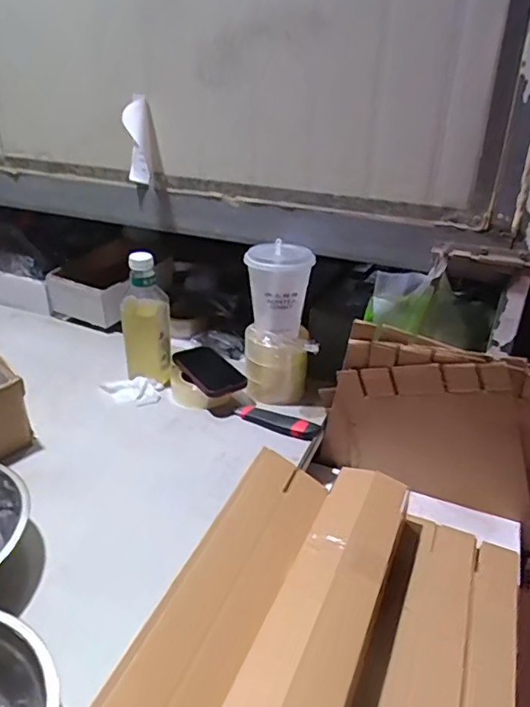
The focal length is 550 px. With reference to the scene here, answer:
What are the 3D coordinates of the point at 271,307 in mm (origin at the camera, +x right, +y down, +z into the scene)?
(11, -79, 930)

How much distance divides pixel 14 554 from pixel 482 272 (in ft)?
2.576

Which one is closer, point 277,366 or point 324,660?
point 324,660

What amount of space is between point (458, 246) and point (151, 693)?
73.4cm

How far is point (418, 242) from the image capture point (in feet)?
2.921

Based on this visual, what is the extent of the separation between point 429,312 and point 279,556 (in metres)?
0.489

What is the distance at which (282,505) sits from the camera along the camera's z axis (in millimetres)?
779

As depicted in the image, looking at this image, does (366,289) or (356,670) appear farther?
(366,289)

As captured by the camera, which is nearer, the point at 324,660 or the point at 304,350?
the point at 324,660

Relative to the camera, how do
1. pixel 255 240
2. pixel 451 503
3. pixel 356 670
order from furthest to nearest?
1. pixel 255 240
2. pixel 451 503
3. pixel 356 670

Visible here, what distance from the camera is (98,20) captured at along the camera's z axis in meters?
1.017

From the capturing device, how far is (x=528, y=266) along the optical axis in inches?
32.81

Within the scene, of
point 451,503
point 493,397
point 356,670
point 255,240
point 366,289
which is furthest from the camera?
point 366,289

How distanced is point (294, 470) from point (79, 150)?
2.721 feet

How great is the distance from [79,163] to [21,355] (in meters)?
0.434

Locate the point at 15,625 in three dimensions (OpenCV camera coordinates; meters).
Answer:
(-0.239, 0.261, 0.523)

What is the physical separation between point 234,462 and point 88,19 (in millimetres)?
865

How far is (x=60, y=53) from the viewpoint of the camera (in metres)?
1.091

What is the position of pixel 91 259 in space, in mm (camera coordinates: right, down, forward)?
(-504, -273, 1583)

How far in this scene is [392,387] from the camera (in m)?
0.855

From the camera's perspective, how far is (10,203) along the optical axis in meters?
1.273

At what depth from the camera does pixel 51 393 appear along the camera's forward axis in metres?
1.085

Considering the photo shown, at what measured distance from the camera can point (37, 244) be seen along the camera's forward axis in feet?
4.399
